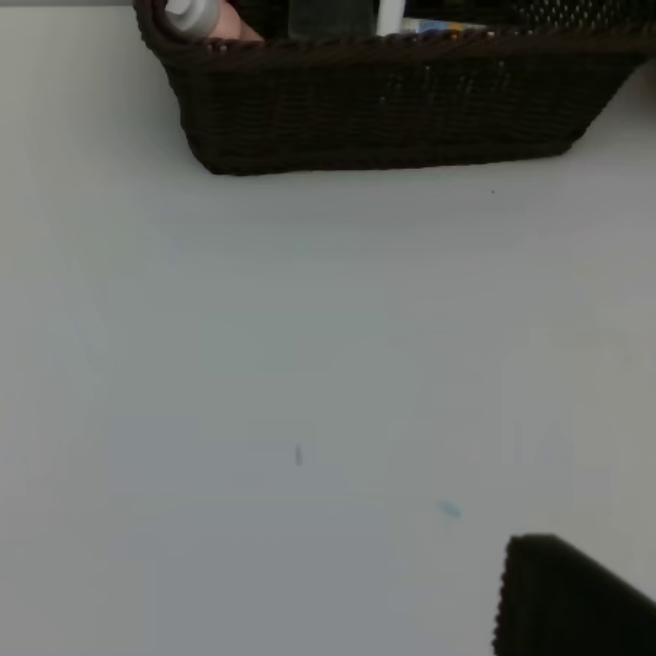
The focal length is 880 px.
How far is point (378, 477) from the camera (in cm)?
41.9
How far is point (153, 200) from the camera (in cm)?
52.9
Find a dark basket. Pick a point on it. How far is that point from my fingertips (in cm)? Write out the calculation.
Where the fingertips would meet: pixel (232, 568), depth: about 12.4 cm
Dark basket: pixel (509, 90), depth: about 45.4 cm
Ahead = object depth - fingertip depth = 45.4 - 12.4 = 33.0 cm
Right of the fingertips: about 15.0 cm
Down from the fingertips: about -16.4 cm
Straight-line distance = sqrt(ahead^2 + right^2 + down^2) = sqrt(33.0^2 + 15.0^2 + (-16.4)^2) = 39.8 cm
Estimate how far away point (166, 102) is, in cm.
58.1
